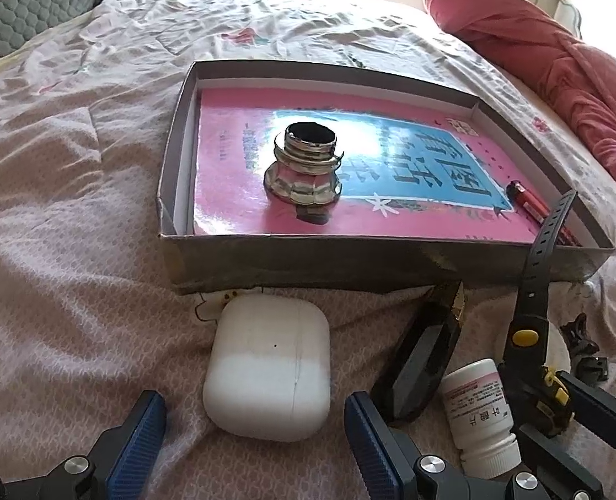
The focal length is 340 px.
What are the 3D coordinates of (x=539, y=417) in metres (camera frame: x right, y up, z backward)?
(0.101, -0.063, -0.107)

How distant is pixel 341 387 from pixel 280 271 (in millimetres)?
51

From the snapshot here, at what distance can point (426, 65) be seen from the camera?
1.599ft

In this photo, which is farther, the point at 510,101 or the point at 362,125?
the point at 510,101

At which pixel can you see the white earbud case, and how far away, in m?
(267, 366), 0.106 m

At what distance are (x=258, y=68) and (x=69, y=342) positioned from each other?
0.870 ft

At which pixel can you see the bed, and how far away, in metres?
(16, 217), 0.142 metres

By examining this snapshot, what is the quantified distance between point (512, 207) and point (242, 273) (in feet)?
0.70

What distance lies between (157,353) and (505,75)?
1.04 metres

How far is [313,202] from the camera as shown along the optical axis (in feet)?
0.58

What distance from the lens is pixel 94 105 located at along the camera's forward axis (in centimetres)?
23.5

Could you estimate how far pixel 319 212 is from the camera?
17.8 centimetres

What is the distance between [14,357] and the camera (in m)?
0.09

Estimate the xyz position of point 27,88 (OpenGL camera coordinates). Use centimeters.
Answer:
(-31.3, 21.5, -26.8)

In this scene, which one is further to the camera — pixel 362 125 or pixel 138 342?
pixel 362 125

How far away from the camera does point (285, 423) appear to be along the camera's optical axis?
0.10m

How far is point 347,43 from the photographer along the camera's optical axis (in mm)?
474

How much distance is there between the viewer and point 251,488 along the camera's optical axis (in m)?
0.09

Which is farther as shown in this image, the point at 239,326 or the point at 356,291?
the point at 356,291
